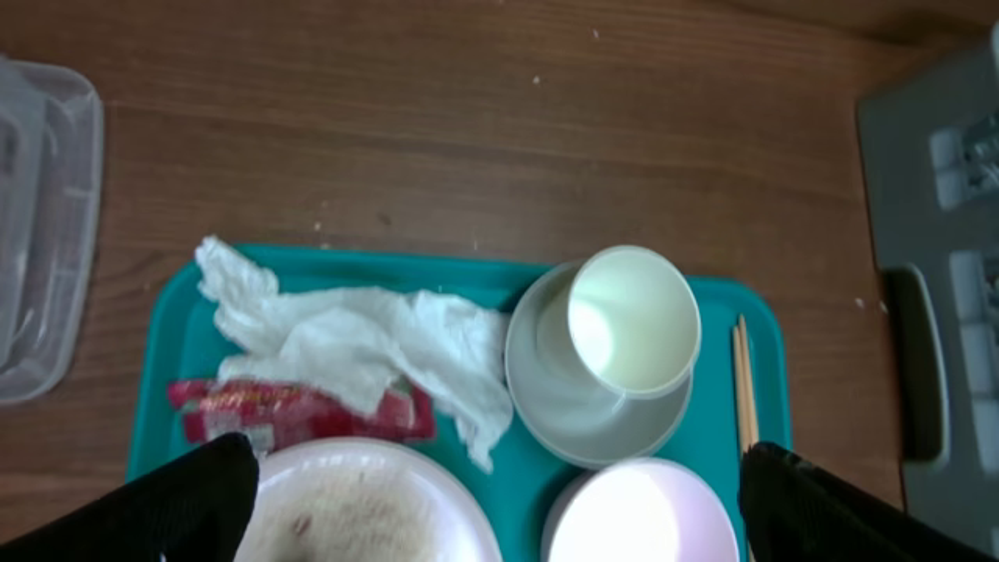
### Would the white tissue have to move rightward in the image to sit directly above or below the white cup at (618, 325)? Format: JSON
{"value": "yes"}

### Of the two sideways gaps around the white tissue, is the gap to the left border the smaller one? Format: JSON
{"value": "yes"}

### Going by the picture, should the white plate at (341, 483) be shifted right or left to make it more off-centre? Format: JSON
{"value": "left"}

